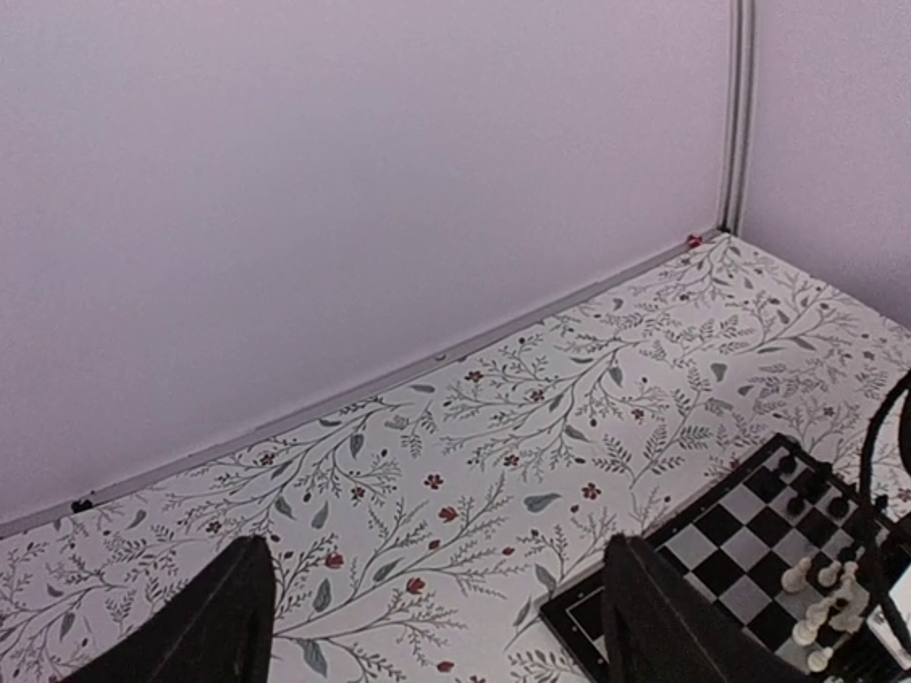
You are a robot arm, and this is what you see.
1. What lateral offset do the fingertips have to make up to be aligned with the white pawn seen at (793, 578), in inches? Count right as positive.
10.6
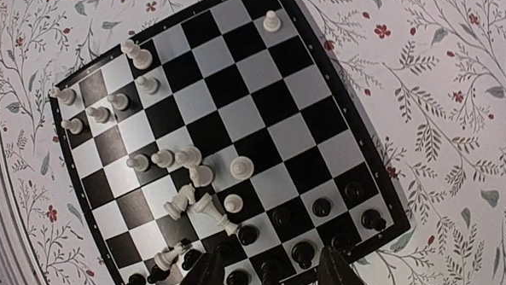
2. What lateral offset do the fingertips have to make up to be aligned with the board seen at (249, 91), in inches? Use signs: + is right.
-0.6
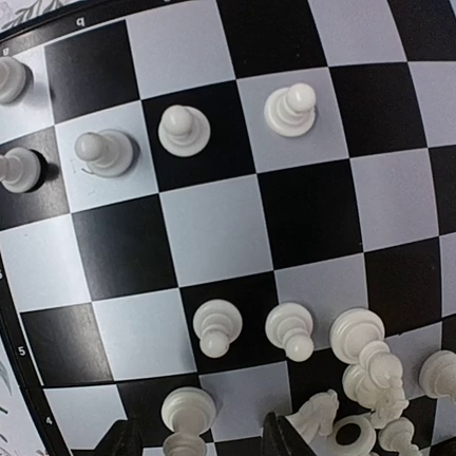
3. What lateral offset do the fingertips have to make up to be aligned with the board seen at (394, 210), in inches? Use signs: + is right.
2.6
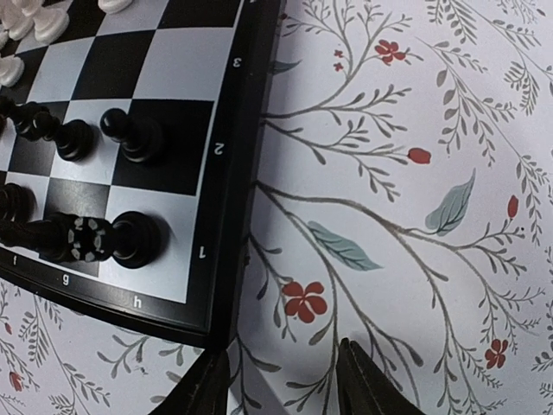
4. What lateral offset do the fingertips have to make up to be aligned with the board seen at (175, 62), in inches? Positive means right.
-1.6
